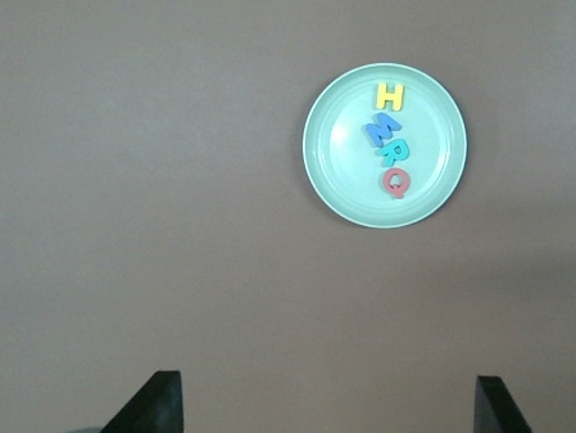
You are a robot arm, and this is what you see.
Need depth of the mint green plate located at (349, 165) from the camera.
The estimated depth of the mint green plate located at (349, 165) from the camera is 62.7 centimeters.
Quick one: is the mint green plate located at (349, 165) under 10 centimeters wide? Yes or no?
no
